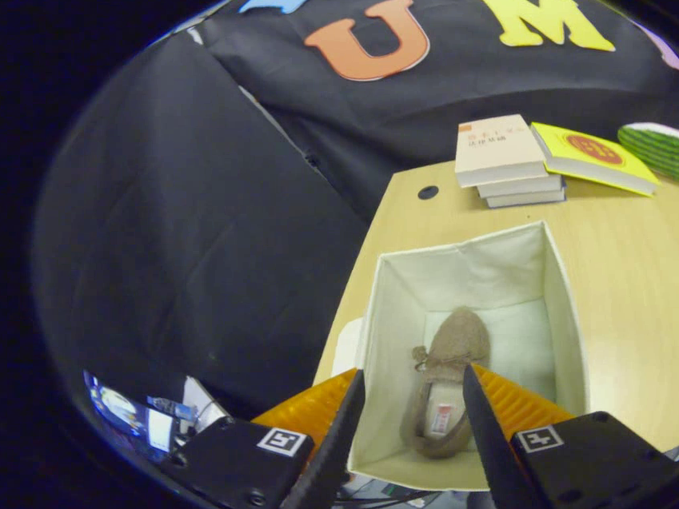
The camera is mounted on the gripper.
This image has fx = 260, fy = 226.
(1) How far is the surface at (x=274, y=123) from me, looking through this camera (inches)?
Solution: Approximately 31.3 in
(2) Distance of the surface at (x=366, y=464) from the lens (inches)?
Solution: Approximately 6.8 in
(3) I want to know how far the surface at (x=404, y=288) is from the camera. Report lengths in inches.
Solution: Approximately 13.0 in
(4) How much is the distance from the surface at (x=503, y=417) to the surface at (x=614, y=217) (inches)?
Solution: Approximately 19.5 in
